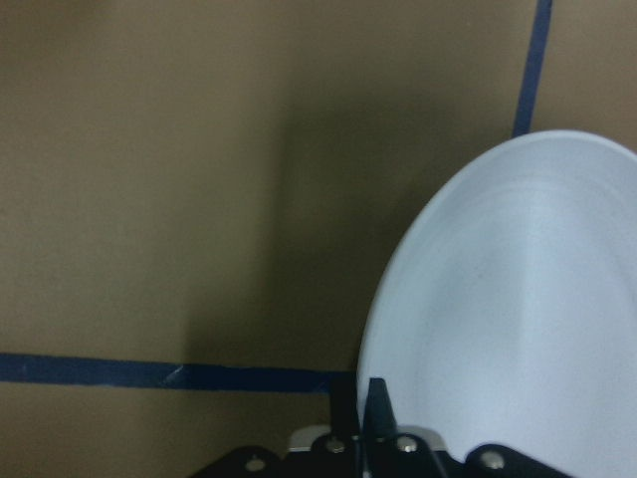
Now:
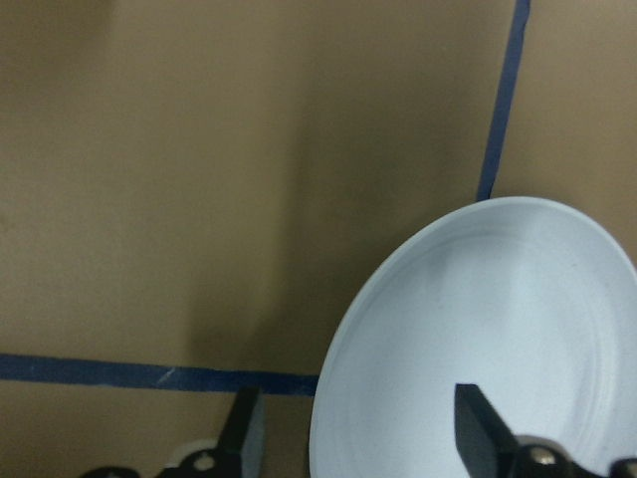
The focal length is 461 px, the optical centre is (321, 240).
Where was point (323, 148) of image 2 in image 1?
[341, 126]
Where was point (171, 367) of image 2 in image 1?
[179, 365]
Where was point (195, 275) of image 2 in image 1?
[203, 264]
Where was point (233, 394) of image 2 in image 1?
[247, 393]
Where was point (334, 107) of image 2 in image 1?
[352, 80]
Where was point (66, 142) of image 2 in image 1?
[59, 117]
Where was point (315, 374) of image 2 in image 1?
[336, 370]
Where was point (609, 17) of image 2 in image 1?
out of view
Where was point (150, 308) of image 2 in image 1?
[155, 300]
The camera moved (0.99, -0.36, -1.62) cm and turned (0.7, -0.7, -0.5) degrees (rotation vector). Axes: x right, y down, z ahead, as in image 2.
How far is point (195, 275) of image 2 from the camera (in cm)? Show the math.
Match in image 1: (203, 264)
Lens distortion: small
With the camera's turn undone = (203, 264) rotated by (-0.7, 0.7, 0.5) degrees = (209, 269)
Shift in x = 209 - 195 = 14 px
Pixels from centre = 209 - 321 = -112 px
Depth = (focal length * move right - pixels from centre * move ahead) / shift = (461 * 0.99 - (-112) * (-1.62)) / 14 = (456.39 - 181.44) / 14 = 274.95 / 14 = 19.6 cm
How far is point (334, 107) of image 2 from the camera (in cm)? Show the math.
Match in image 1: (352, 80)
Lens distortion: small
With the camera's turn undone = (352, 80) rotated by (-0.7, 0.7, 0.5) degrees = (359, 86)
Shift in x = 359 - 334 = 25 px
Pixels from centre = 359 - 321 = 38 px
Depth = (focal length * move right - pixels from centre * move ahead) / shift = (461 * 0.99 - 38 * (-1.62)) / 25 = (456.39 - (-61.56)) / 25 = 517.95 / 25 = 20.7 cm
